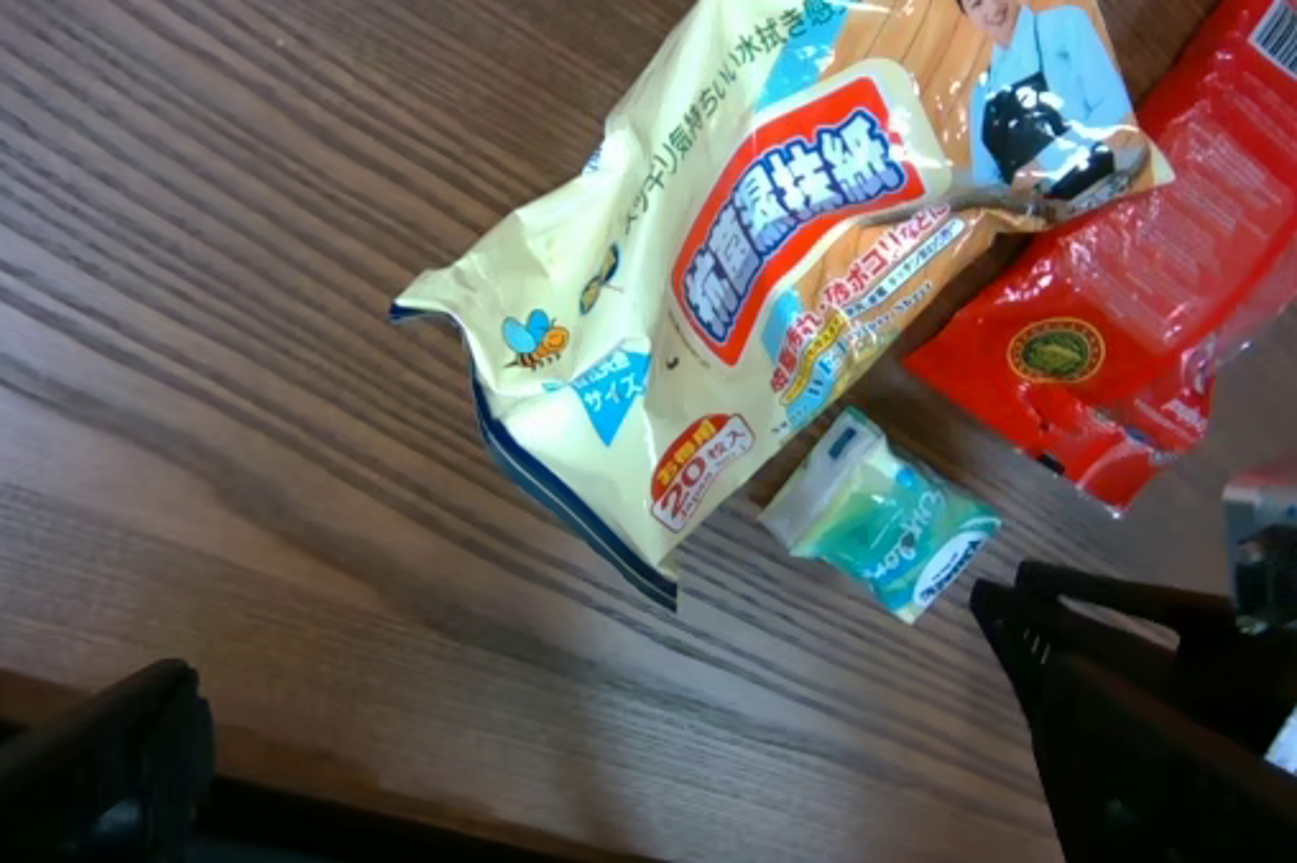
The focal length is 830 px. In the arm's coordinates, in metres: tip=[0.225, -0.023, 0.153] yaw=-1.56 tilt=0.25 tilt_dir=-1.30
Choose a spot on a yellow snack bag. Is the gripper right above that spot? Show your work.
Yellow snack bag: pixel (874, 113)
Where the gripper would land: (502, 359)
Offset right in the picture ~ 0.098 m
Offset up in the picture ~ 0.058 m
Picture right, in the arm's axes = (cos(yaw), sin(yaw)) = (cos(-1.56), sin(-1.56)) = (0.011, -1.000)
Picture up, in the arm's axes = (-sin(yaw), cos(yaw)) = (1.000, 0.011)
Move = offset right * picture right + offset up * picture up = 0.098 * (0.011, -1.000) + 0.058 * (1.000, 0.011) = (0.059, -0.097) m
Goal = tip + move = (0.225, -0.023) + (0.059, -0.097) = (0.284, -0.120) m
Distance to move = sqrt(0.059**2 + (-0.097)**2) = 0.114 m
Lined up (within 0.02 m)? 0.114 >= 0.02, so no
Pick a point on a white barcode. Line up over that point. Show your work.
White barcode: pixel (1282, 39)
Where the gripper would land: (502, 359)
Offset right in the picture ~ 0.239 m
Offset up in the picture ~ 0.078 m
Picture right, in the arm's axes = (cos(yaw), sin(yaw)) = (cos(-1.56), sin(-1.56)) = (0.011, -1.000)
Picture up, in the arm's axes = (-sin(yaw), cos(yaw)) = (1.000, 0.011)
Move = offset right * picture right + offset up * picture up = 0.239 * (0.011, -1.000) + 0.078 * (1.000, 0.011) = (0.081, -0.238) m
Goal = tip + move = (0.225, -0.023) + (0.081, -0.238) = (0.306, -0.261) m
Distance to move = sqrt(0.081**2 + (-0.238)**2) = 0.251 m
Already lined up (within 0.02 m)? 0.251 >= 0.02, so no
